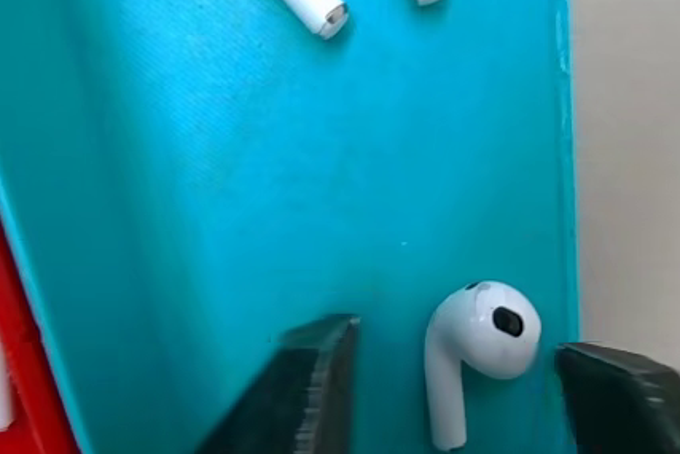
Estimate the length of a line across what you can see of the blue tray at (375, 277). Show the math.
Real size ≈ 8.1 cm
Endpoints: (31, 296), (576, 266)
Apparent size = sqrt((576 - 31)^2 + (296 - 266)^2) = 546 px
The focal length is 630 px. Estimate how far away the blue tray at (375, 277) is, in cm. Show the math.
Distance from the camera = focal length * real size / apparent size = 630 * 8.1 / 546 = 9.3 cm
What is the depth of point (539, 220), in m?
0.107
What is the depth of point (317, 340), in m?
0.091
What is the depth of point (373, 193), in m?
0.104
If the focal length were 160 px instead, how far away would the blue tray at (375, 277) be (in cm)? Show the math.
Distance from the camera = focal length * real size / apparent size = 160 * 8.1 / 546 = 2.4 cm
